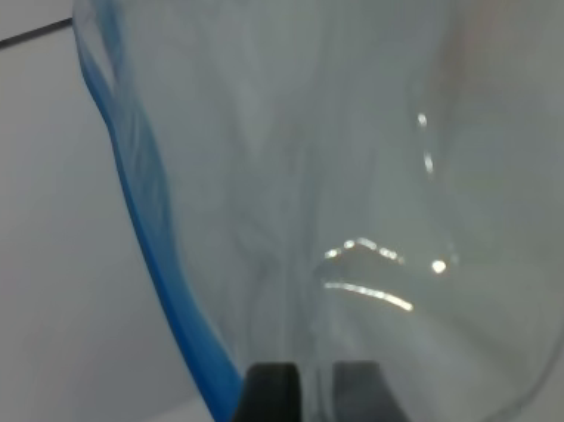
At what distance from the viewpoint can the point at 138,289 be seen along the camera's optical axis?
0.69m

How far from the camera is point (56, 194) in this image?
0.64 meters

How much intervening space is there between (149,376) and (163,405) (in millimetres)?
32

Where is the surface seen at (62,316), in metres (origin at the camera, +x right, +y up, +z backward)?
(-0.168, -0.081, -0.685)

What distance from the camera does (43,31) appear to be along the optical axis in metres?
0.58

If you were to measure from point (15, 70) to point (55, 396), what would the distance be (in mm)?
274

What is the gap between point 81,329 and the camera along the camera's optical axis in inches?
27.33

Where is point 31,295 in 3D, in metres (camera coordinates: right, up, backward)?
(-0.188, -0.064, -0.672)

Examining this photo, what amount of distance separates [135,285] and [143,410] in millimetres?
124

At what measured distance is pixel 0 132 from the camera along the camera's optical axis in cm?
60.8

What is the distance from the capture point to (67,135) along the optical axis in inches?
24.32

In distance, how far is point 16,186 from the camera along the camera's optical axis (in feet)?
2.06

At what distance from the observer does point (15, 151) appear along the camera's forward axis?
61.6 centimetres

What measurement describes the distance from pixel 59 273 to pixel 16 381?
0.10 metres

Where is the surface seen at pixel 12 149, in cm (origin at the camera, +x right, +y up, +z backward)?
(-18.6, 4.2, -61.5)

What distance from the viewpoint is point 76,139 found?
0.62 meters
